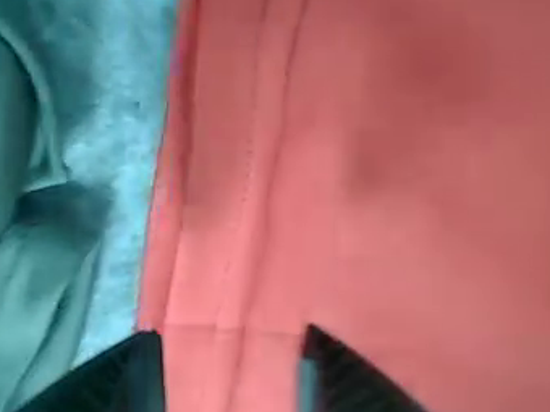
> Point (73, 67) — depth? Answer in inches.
5.3 inches.
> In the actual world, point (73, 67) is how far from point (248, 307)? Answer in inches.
2.4 inches.
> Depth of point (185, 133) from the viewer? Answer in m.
0.137 meters.
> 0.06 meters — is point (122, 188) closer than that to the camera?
Nope.
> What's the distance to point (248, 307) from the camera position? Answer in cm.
15.6 centimeters.
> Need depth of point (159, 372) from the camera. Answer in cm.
12.3 centimeters.
